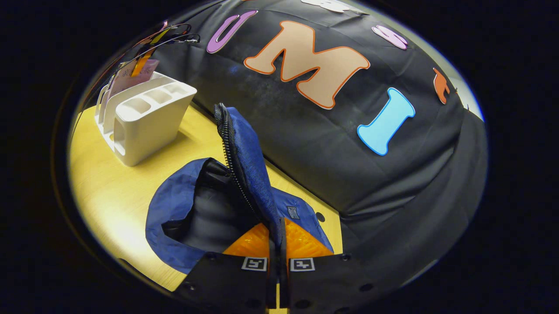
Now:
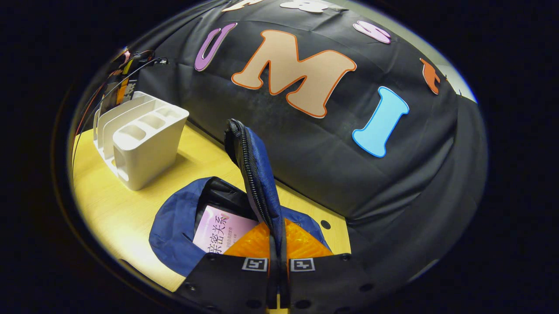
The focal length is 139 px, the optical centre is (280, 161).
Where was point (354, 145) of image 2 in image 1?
[358, 139]
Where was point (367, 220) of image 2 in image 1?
[360, 218]
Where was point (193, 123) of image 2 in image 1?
[197, 104]
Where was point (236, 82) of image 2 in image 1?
[248, 65]
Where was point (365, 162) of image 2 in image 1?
[366, 158]
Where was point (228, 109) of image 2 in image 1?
[236, 91]
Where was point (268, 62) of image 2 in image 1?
[283, 50]
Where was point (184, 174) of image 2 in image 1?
[183, 152]
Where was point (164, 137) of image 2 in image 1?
[167, 113]
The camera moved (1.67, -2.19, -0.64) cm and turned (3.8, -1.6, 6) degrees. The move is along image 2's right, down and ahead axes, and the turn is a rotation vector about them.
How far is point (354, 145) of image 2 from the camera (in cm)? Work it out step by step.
Match in image 1: (358, 139)
Lens distortion: too large to triangulate
Depth by eye ≈ 44.6 cm
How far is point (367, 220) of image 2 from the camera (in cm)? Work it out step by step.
Match in image 1: (360, 218)
Lens distortion: too large to triangulate
Depth by eye ≈ 53.4 cm
